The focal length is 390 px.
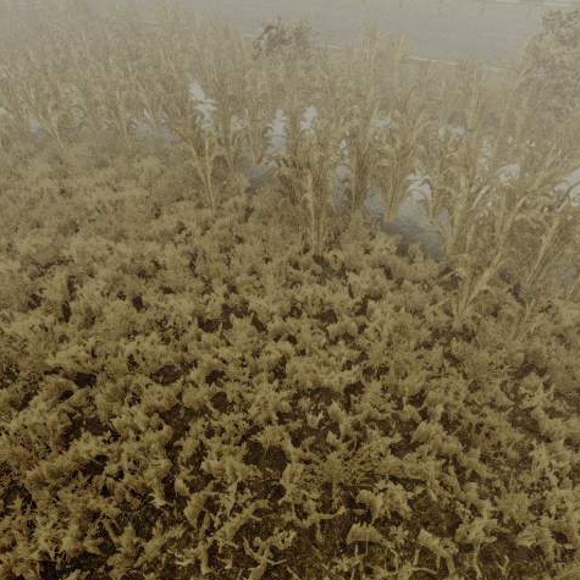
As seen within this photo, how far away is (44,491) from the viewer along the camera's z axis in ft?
14.7

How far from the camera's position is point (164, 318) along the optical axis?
6422 mm

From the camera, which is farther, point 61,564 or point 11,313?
point 11,313

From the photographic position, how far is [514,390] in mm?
5260

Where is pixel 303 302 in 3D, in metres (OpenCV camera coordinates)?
(0.22, 0.18, 6.07)

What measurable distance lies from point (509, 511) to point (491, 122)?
10216mm

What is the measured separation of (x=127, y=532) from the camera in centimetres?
409

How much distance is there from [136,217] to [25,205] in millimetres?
2708

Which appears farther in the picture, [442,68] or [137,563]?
[442,68]

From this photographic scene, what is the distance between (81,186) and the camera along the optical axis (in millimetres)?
8533

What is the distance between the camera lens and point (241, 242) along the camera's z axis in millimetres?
7668

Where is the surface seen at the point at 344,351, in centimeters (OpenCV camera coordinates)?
(79, 86, 552)

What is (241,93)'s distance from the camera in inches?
426

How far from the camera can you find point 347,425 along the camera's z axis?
4772mm

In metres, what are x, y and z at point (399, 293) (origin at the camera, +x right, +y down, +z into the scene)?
(1.86, 0.05, 6.51)

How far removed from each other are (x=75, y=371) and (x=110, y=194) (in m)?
4.25

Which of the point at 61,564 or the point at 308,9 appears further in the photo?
the point at 308,9

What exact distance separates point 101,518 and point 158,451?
2.89ft

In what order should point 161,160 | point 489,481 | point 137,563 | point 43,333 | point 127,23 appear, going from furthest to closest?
1. point 127,23
2. point 161,160
3. point 43,333
4. point 489,481
5. point 137,563

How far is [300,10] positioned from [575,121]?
1532 centimetres

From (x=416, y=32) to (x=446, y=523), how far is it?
17.8m

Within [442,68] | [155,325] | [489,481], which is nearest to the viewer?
[489,481]

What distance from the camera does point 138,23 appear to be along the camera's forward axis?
46.4 feet
